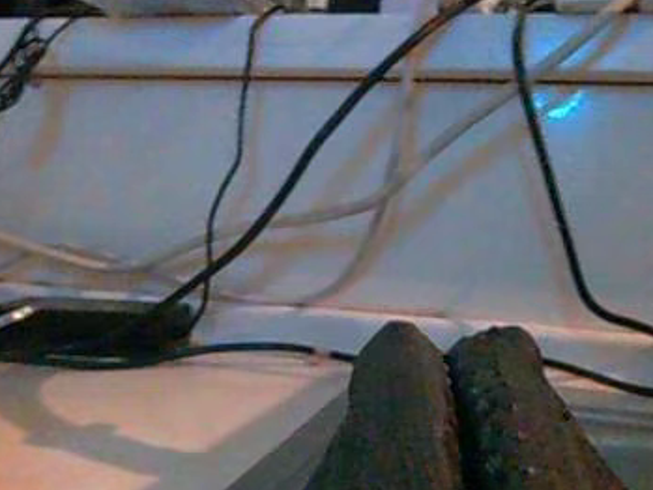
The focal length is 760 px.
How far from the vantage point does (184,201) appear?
1.840ft

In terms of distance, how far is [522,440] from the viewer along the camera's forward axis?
69 millimetres

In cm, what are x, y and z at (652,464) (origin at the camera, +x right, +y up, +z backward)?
(17.7, -12.0, -38.9)

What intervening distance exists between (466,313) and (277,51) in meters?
0.219

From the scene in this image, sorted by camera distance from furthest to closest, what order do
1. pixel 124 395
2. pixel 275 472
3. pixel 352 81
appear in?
1. pixel 352 81
2. pixel 124 395
3. pixel 275 472

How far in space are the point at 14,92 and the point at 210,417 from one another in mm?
264

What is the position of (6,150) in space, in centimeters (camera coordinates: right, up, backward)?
(-24.5, 7.2, -61.1)

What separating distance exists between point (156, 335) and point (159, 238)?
78 mm

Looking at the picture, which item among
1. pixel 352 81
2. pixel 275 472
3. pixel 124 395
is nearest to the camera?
pixel 275 472

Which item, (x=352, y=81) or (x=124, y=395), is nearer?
(x=124, y=395)

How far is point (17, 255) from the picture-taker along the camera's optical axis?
612mm

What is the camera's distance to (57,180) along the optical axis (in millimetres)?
598

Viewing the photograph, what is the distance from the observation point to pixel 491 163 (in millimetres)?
492

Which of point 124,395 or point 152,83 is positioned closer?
point 124,395

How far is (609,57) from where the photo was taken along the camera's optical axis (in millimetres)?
456

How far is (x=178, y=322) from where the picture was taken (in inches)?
21.17

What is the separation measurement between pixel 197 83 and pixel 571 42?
0.261 meters

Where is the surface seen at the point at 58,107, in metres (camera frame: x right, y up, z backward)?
(-0.199, 0.102, -0.592)

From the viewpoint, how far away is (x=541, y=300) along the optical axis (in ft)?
1.616

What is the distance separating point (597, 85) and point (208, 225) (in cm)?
27.6

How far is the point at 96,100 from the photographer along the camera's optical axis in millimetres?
581

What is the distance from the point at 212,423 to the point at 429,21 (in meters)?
0.271

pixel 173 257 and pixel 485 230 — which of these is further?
pixel 173 257
